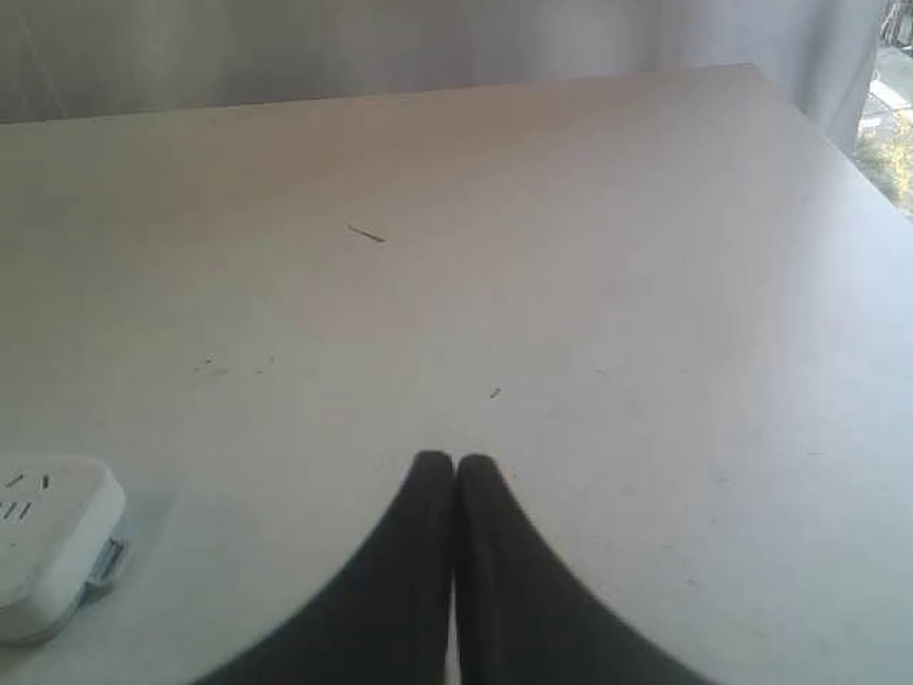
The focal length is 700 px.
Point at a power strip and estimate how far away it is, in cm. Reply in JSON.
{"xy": [50, 540], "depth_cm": 24.8}
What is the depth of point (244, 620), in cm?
25.7
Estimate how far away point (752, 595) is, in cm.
24.5
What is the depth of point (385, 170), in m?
0.53
